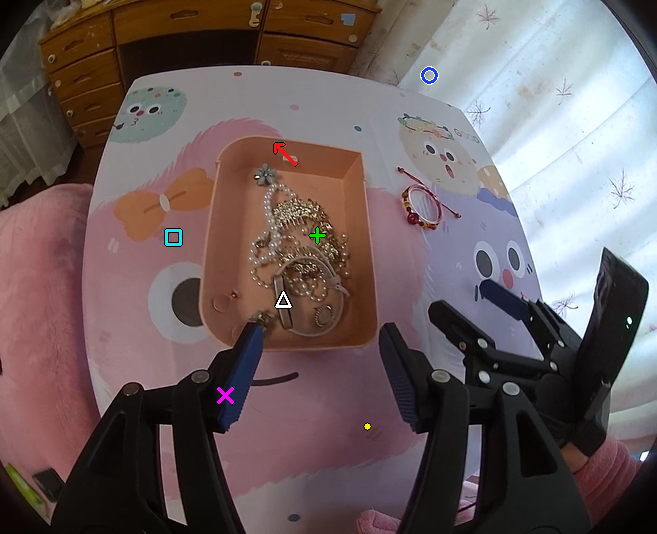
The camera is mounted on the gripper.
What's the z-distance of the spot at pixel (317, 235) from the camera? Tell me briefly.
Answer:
Approximately 23.9 cm.
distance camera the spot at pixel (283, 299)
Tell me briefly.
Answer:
19.9 cm.
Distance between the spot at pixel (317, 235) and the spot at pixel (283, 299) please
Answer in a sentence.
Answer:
They're about 7.2 cm apart.
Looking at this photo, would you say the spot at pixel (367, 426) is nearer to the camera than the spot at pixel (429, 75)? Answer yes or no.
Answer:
Yes
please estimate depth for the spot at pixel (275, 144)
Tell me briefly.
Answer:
21.4 cm, roughly.
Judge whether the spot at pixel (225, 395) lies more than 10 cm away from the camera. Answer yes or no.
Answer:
No
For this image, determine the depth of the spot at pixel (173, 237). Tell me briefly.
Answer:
Around 20.1 cm.
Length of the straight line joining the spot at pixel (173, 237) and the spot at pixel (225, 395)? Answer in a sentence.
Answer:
They're about 18.0 cm apart.
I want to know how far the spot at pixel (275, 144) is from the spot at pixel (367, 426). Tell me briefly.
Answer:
Looks like 28.0 cm.
